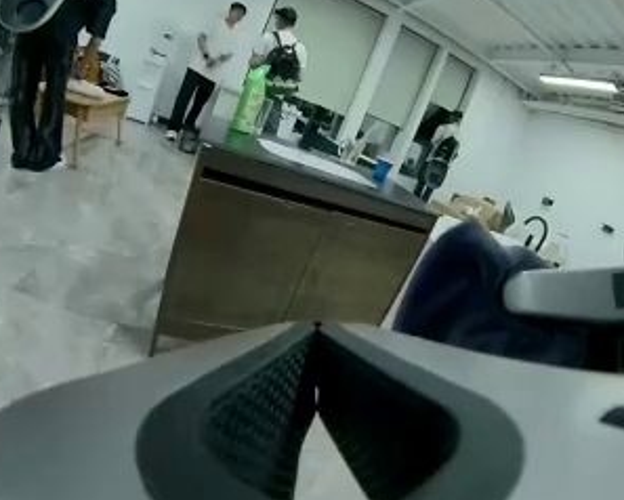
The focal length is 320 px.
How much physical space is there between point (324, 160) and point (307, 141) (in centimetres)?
11.9

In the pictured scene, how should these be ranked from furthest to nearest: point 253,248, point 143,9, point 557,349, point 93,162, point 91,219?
1. point 143,9
2. point 93,162
3. point 91,219
4. point 253,248
5. point 557,349

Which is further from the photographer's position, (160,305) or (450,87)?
(450,87)

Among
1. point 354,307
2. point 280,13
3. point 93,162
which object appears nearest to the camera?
point 354,307

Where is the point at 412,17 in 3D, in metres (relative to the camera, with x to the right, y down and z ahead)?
(1.517, -3.304, 3.696)

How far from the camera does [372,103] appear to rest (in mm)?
4291

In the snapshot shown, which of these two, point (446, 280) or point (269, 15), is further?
point (269, 15)

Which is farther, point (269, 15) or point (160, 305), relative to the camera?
point (269, 15)

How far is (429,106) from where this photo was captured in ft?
14.746

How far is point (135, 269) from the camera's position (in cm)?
132.6

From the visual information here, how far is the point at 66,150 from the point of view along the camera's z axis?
1923 mm

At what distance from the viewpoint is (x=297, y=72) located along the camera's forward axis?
8.143 ft

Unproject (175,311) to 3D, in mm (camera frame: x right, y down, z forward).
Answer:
(-401, 195, 924)

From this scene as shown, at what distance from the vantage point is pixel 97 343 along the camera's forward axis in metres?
0.946

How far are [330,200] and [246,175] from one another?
0.807ft

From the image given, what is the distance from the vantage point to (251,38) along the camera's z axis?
3362mm

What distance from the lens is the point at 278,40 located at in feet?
7.813

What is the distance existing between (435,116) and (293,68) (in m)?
3.097

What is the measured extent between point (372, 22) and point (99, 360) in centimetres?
474.7

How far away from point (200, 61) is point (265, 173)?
9.704 ft

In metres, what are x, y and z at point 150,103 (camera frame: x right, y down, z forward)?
(-1.944, -1.654, 3.236)

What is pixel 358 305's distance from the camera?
112.6 centimetres

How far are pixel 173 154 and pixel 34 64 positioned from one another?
5.530 ft
